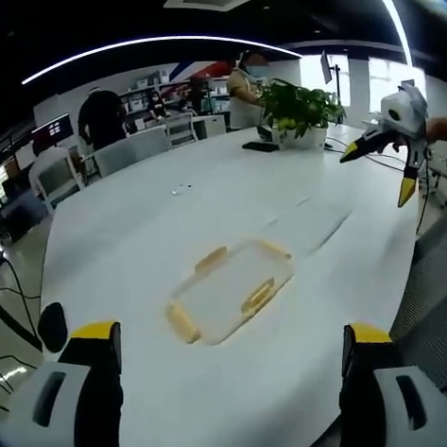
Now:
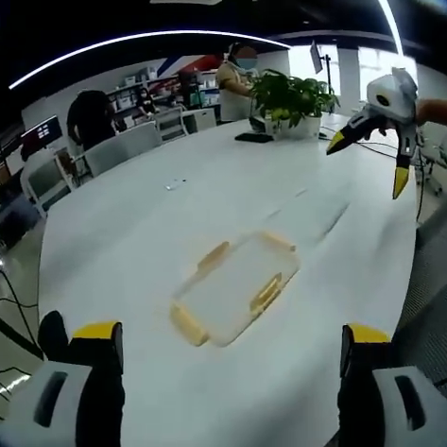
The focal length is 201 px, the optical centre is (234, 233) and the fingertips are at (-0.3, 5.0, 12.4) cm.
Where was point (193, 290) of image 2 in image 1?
[191, 289]
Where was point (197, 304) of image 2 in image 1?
[193, 304]
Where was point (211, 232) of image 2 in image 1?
[211, 237]
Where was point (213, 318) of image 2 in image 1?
[207, 318]
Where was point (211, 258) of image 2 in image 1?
[208, 261]
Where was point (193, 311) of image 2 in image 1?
[188, 310]
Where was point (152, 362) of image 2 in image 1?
[147, 357]
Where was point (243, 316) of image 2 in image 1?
[235, 317]
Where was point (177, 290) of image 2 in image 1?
[175, 289]
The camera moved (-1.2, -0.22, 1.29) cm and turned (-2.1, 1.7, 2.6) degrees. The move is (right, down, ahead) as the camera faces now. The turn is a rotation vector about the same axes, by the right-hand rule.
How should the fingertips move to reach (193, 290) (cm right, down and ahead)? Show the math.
Same point in image 1: (191, 289)
Lens distortion: small
With the camera's turn undone = (191, 289) rotated by (2.1, -1.7, -2.6) degrees = (188, 283)
Parallax in y = 283 - 290 = -7 px, too small to triangulate
Depth: about 27.3 cm
Right of the camera: about -5.8 cm
Down from the camera: about 8.1 cm
From the fingertips = (right, down, depth) - fingertips = (-5.8, 8.1, 27.3) - (-0.3, 5.0, 12.4) = (-5.5, 3.1, 14.9) cm
Between the fingers? no
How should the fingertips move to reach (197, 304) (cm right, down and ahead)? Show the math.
Same point in image 1: (193, 304)
Lens distortion: small
With the camera's turn undone = (193, 304) rotated by (2.1, -1.7, -2.6) degrees = (190, 298)
Parallax in x = 190 - 197 = -7 px, too small to triangulate
Depth: about 25.5 cm
Right of the camera: about -4.9 cm
Down from the camera: about 9.5 cm
From the fingertips = (right, down, depth) - fingertips = (-4.9, 9.5, 25.5) - (-0.3, 5.0, 12.4) = (-4.6, 4.5, 13.1) cm
Between the fingers? no
